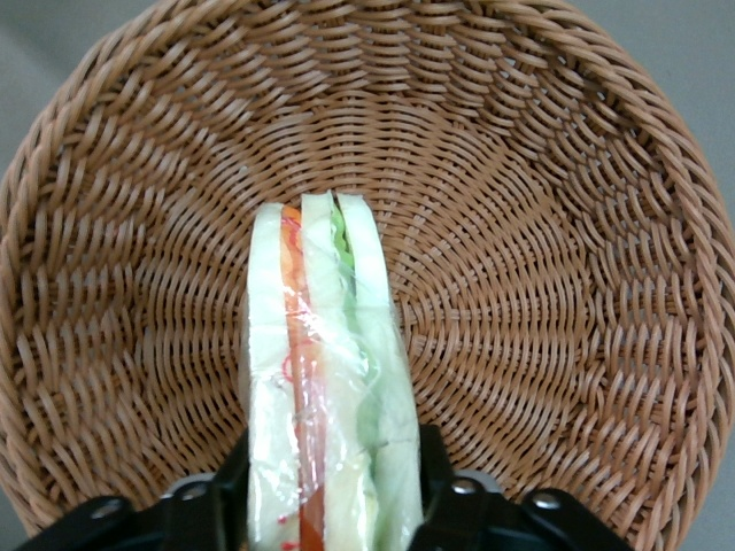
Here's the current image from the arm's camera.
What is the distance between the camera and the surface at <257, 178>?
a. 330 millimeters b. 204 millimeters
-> b
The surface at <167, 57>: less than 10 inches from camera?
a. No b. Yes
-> b
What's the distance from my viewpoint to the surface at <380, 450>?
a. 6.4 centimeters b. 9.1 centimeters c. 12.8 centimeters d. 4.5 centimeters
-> c
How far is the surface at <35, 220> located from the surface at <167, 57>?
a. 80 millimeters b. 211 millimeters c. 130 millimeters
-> a
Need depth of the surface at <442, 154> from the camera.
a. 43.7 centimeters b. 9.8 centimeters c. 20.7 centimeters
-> c
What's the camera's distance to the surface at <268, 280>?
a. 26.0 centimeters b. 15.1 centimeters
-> b
